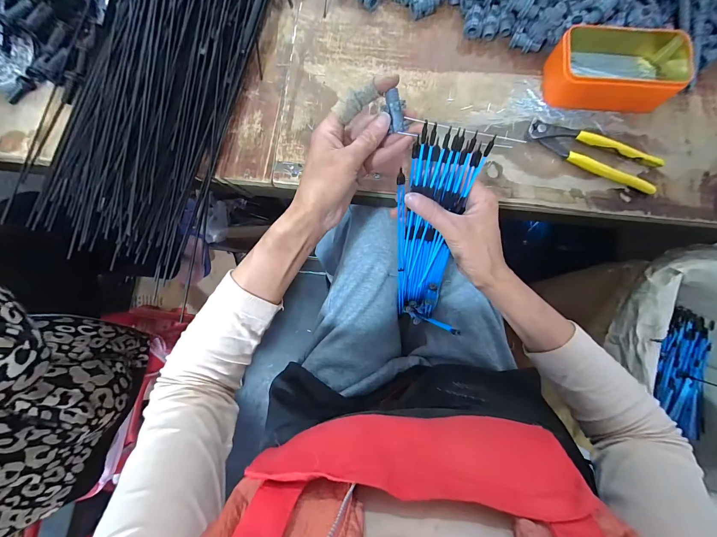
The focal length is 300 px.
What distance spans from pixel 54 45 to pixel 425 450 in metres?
0.632

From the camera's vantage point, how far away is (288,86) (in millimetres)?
396

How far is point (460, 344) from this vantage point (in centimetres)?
42.5

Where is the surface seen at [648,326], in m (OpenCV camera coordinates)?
(0.365, 0.073, 0.382)

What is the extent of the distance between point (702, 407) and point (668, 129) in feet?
1.862

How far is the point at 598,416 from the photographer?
30.1 centimetres

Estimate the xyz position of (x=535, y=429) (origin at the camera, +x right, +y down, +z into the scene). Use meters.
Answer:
(0.146, 0.132, 0.250)

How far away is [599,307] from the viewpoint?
1.615ft

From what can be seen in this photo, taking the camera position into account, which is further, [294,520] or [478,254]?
[478,254]

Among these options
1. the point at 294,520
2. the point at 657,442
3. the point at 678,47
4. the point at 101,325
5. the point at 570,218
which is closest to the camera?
the point at 294,520

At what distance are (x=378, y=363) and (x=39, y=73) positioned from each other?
0.582 meters

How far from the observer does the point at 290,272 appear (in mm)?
316

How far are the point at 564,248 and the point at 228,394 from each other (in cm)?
101.0

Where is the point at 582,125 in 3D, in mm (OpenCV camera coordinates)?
(283, -180, 383)

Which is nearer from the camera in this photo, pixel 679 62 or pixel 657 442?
pixel 657 442

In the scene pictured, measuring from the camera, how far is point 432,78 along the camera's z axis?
39.5cm

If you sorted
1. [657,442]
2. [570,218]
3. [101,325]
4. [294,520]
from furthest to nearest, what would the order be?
[570,218] → [101,325] → [657,442] → [294,520]

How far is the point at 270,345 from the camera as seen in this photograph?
40.99 inches

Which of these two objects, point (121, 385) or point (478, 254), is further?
point (121, 385)

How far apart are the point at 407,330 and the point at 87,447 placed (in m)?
0.569

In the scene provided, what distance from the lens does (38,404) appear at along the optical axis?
42.9 cm

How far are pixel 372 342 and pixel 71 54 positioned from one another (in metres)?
0.540

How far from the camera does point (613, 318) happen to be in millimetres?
452
